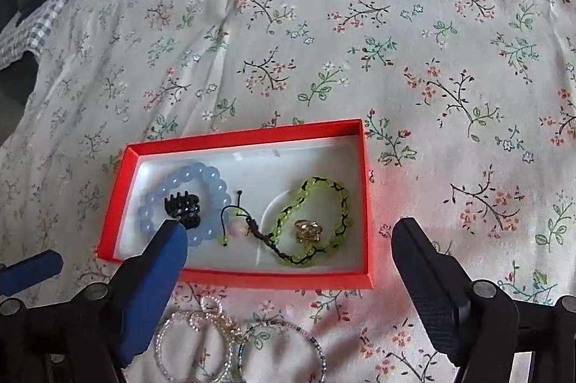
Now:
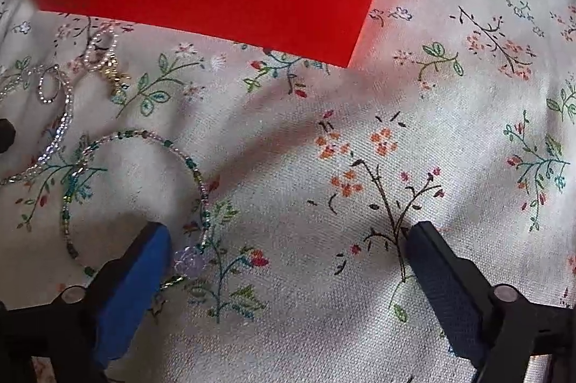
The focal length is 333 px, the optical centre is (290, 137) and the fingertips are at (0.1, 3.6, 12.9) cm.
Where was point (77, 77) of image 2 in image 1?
[204, 326]
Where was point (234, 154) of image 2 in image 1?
[316, 362]
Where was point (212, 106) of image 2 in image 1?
[296, 338]
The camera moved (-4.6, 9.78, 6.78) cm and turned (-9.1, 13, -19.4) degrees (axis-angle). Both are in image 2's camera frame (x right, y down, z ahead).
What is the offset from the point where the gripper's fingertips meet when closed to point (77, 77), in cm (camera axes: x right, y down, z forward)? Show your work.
Match in image 1: (204, 326)
Lens distortion: too large to triangulate
Depth ≈ 12.7 cm
Right of the camera ≈ -9.6 cm
Down from the camera ≈ -2.8 cm
Offset = (right, down, depth) − fingertips = (-9.6, -2.8, 12.7) − (0.1, 3.6, 12.9) = (-9.7, -6.4, -0.2) cm
Between the fingers? no
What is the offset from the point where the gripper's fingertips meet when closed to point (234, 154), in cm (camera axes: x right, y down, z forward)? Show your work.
Match in image 1: (316, 362)
Lens distortion: too large to triangulate
Depth ≈ 11.6 cm
Right of the camera = (x − centre x) × depth / focal length = (234 − 290) × 11.6 / 333 = -2.0 cm
Down from the camera = (y − centre y) × depth / focal length = (154 − 137) × 11.6 / 333 = 0.6 cm
Offset = (right, down, depth) − fingertips = (-2.0, 0.6, 11.6) − (0.1, 3.6, 12.9) = (-2.1, -3.0, -1.3) cm
Between the fingers? no
